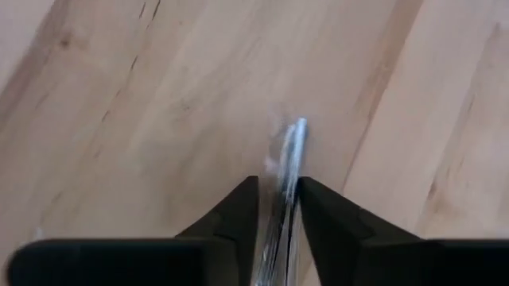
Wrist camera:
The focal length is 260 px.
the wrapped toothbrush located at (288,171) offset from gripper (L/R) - Right by 0.004 metres.
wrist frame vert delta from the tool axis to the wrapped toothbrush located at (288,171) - Up by 0.007 metres.
